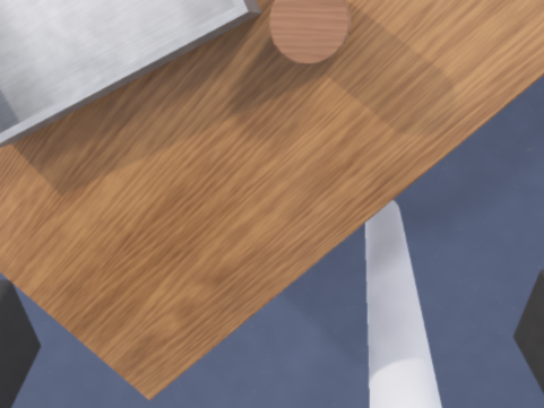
**Find the depth of pixel (404, 123). [centimeters]**
38.3 centimetres

**What's the depth of the tray near (60, 10) in this frame in centimeters?**
39.6 centimetres

**Depth reading at the cylinder near (309, 22) in centimeters?**
30.6 centimetres

